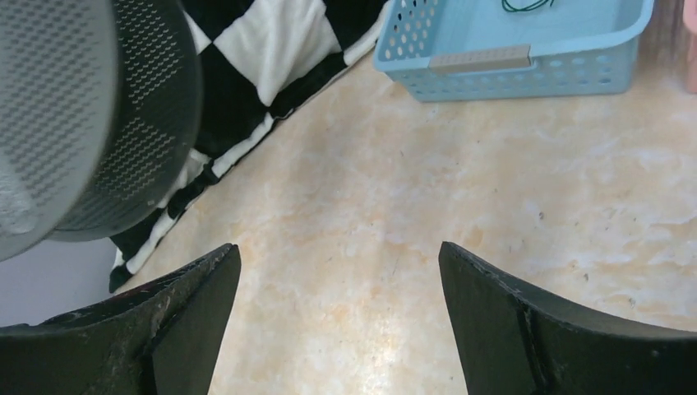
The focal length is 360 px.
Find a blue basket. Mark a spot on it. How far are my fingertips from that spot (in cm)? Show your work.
Where the fingertips would meet: pixel (339, 249), depth ≈ 14.9 cm
Blue basket: pixel (526, 74), depth ≈ 28.3 cm
Ahead = object depth - fingertip depth = 28.3 - 14.9 = 13.4 cm
Right of the fingertips ≈ 14.7 cm
Down from the fingertips ≈ -12.1 cm
Total distance = √(ahead² + right² + down²) = √(13.4² + 14.7² + (-12.1)²) = 23.3 cm
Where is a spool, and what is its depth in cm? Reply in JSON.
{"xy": [99, 115], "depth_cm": 15.0}
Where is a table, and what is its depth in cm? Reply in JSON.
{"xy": [370, 206], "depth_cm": 39.8}
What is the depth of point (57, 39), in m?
0.150
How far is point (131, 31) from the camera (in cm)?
21.0
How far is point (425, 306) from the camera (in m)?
0.326
